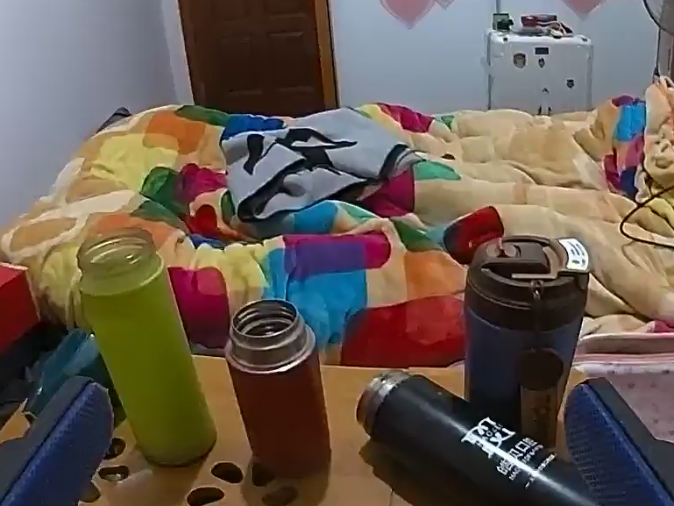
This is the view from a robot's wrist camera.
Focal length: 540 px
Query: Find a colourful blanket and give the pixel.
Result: (x=521, y=212)
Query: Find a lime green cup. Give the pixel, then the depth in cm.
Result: (x=145, y=347), 34 centimeters
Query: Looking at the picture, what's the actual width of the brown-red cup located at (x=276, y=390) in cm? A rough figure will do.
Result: The brown-red cup located at (x=276, y=390): about 6 centimeters.
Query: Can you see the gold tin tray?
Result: no
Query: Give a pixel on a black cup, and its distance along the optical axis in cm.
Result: (x=490, y=481), 30 centimeters
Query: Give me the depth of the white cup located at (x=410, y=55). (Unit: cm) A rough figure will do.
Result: I can't answer that: there isn't a white cup in the photo.
